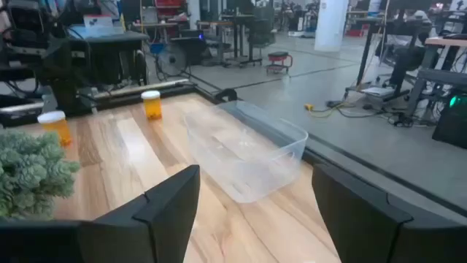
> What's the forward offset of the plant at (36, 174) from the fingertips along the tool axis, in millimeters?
115 mm
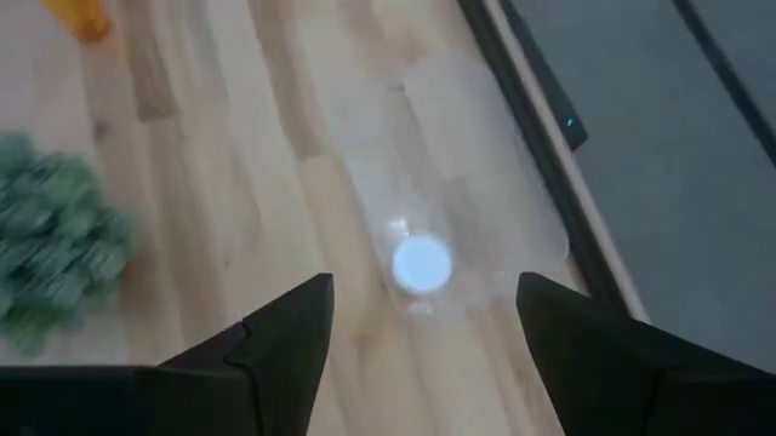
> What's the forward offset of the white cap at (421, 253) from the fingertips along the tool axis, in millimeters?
178 mm
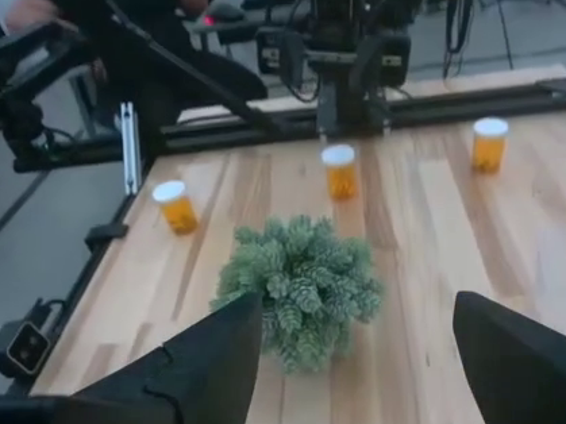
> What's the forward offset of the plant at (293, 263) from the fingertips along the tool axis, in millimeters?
247 mm
